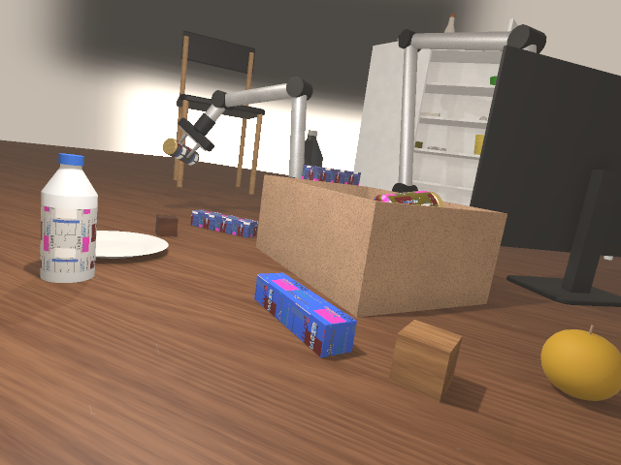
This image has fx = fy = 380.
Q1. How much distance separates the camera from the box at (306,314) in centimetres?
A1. 44.6 centimeters

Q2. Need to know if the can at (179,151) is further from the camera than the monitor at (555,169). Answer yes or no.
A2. yes

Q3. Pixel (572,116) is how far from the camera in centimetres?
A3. 77.7 centimeters

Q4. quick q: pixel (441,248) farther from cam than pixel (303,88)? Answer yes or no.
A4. no

